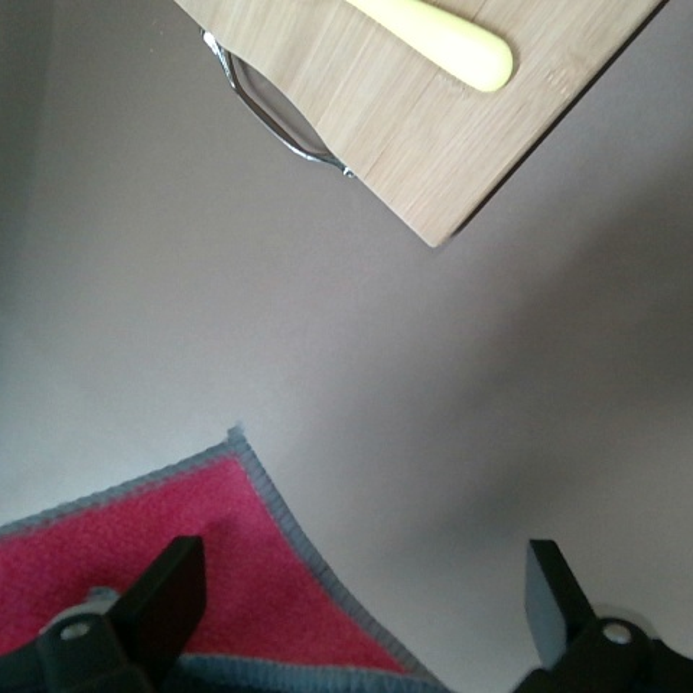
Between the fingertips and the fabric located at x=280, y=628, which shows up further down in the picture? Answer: the fabric located at x=280, y=628
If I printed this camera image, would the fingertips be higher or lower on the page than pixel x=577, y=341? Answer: lower
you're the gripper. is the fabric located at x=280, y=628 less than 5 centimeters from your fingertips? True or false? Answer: true
